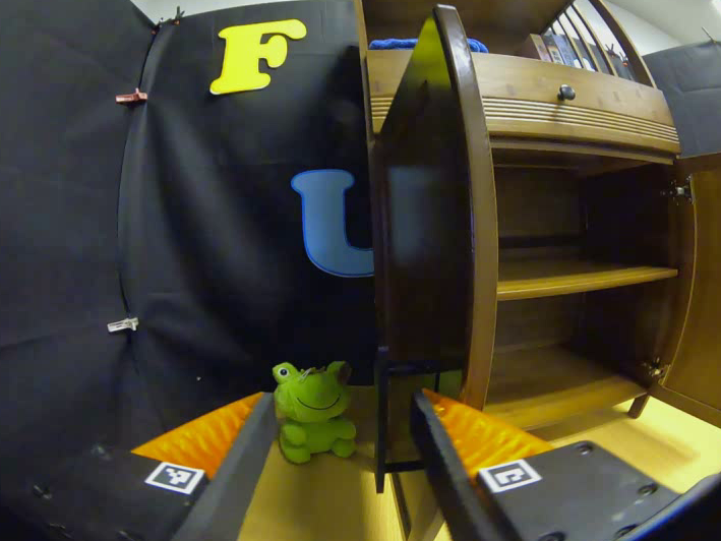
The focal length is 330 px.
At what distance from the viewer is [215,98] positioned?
73.9 cm

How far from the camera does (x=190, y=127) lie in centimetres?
74.6

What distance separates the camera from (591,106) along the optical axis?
1.135 ft

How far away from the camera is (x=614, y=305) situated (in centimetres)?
62.5

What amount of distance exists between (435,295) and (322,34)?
39.79 inches

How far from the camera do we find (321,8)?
725mm

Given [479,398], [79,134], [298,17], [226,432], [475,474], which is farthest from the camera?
[298,17]

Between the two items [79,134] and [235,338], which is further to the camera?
[235,338]

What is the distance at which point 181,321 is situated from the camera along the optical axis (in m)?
0.83

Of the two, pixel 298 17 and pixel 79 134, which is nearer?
pixel 79 134

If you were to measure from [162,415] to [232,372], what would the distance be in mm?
312

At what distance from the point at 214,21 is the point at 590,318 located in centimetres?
157.4

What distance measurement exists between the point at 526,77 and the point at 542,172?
413 mm

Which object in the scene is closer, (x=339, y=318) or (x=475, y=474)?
(x=475, y=474)

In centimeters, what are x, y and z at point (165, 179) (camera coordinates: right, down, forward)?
(-54.3, -27.9, 75.5)

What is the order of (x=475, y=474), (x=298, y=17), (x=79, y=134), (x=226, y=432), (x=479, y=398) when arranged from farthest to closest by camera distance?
(x=298, y=17) > (x=79, y=134) > (x=479, y=398) > (x=226, y=432) > (x=475, y=474)

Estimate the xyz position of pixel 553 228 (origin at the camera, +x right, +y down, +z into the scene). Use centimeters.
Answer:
(49.7, -11.1, 72.4)

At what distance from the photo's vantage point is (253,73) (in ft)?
2.42

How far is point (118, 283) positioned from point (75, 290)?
0.16 m

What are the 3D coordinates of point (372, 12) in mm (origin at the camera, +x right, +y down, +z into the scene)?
(51, -804, 630)

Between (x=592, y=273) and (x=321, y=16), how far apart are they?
3.587ft

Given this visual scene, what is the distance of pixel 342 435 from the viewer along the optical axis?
1.840 feet

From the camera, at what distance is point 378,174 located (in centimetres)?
39.3
